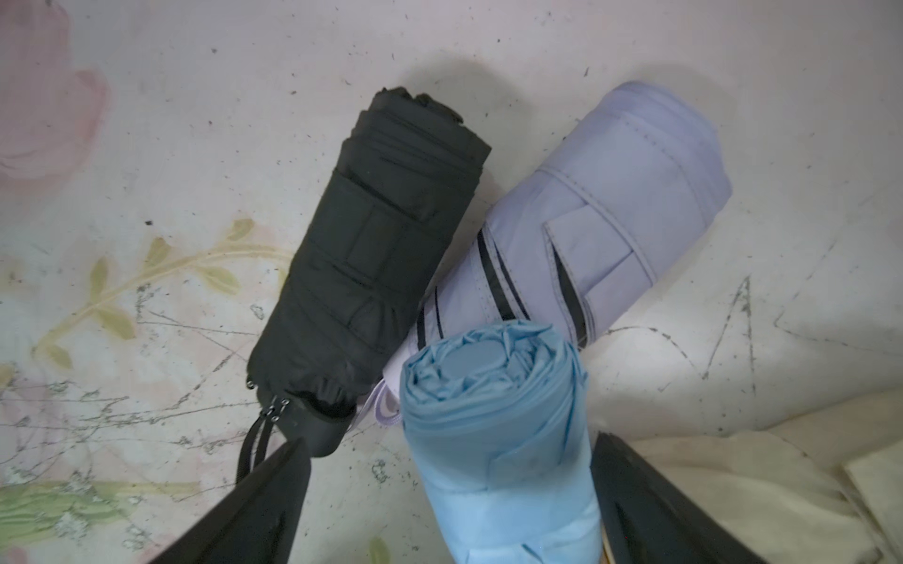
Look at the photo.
The longest side of the black umbrella at (372, 253) is approximately 154 millimetres.
Seen from the camera, the lilac umbrella at (611, 195) lies at a depth of 116 millimetres.
The beige umbrella at (724, 468) is at a depth of 122 millimetres.
